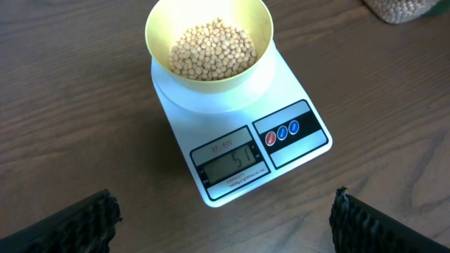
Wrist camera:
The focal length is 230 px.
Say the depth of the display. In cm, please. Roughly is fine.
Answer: 23
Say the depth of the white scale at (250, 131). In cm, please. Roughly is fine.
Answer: 24
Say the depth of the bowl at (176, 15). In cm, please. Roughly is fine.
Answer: 24
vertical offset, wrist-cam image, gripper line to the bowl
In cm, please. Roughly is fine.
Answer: up 7
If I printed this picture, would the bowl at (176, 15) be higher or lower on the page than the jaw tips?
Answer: Higher.
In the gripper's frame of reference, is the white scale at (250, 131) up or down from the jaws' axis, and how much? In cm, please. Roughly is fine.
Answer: down 4
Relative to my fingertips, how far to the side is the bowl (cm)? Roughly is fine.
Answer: left 5
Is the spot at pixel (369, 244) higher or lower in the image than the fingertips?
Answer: Lower.
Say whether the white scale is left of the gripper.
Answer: No.
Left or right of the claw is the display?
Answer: right
